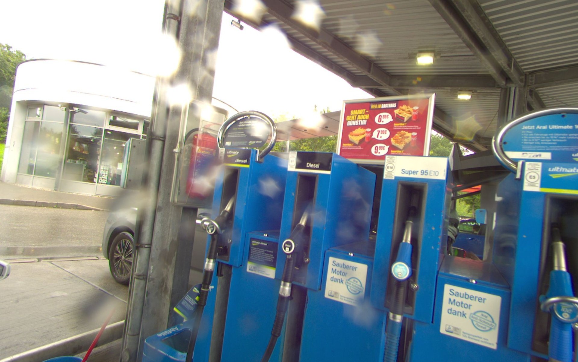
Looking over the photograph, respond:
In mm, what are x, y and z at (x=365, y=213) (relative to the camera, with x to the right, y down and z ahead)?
(399, 124, 1565)

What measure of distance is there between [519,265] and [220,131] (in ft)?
7.56

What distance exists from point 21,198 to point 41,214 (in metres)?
1.99

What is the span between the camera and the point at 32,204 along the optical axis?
8.92 meters

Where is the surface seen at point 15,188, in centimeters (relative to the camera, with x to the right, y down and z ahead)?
(-1088, -3, 1176)

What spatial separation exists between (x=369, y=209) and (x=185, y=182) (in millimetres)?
1080

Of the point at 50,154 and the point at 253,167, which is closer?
the point at 253,167

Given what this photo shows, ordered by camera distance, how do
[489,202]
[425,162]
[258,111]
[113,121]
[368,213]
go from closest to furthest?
[425,162] < [258,111] < [368,213] < [489,202] < [113,121]

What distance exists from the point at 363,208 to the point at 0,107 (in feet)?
147

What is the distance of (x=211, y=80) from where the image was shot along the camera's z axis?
197 centimetres

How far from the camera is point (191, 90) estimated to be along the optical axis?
6.61 feet

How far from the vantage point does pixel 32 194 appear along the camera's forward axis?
10.3 metres

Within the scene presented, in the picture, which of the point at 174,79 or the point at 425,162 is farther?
the point at 174,79

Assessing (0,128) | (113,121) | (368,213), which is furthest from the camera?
(0,128)

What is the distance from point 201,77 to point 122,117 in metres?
13.5

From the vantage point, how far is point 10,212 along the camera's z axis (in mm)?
7680

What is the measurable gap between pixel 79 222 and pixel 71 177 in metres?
7.32

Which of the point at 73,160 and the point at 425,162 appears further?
the point at 73,160

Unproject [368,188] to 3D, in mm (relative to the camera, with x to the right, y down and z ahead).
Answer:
(410, -2, 1553)

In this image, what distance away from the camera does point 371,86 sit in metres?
1.44

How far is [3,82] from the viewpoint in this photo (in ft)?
106

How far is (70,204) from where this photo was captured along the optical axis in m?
9.46

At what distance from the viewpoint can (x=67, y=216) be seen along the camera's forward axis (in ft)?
27.4
